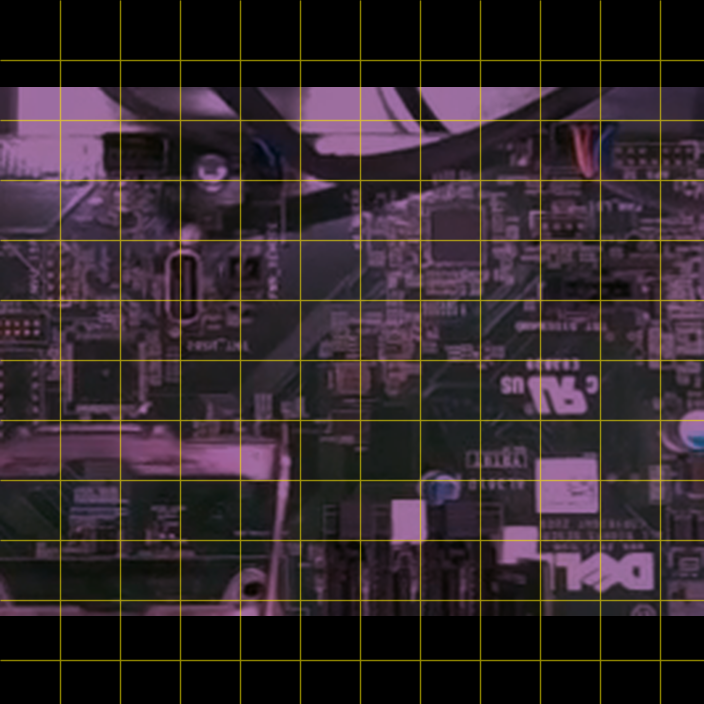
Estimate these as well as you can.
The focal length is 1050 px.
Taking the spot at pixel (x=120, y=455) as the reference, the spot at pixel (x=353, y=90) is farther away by 3.6 cm.
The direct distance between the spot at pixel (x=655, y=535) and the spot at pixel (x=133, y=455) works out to 11.2 cm.
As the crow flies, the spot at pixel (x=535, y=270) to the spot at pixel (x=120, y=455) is 9.7 cm.
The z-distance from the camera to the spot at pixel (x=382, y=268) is 23.1 cm.
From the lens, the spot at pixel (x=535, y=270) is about 23.6 cm away.
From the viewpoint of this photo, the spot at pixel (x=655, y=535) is 23.2 cm away.
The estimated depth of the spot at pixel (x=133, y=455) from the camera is 21.4 cm.
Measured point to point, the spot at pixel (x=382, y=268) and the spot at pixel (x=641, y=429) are 6.5 cm apart.
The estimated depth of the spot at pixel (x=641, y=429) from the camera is 23.5 cm.
